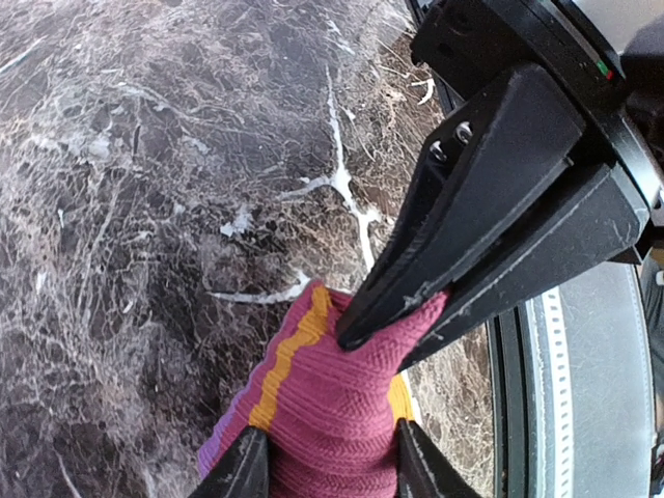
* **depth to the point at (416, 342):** 0.08 m
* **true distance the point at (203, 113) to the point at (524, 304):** 0.27 m
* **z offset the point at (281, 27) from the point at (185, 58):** 0.05 m
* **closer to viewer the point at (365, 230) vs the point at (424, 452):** The point at (424, 452)
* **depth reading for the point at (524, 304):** 0.25 m
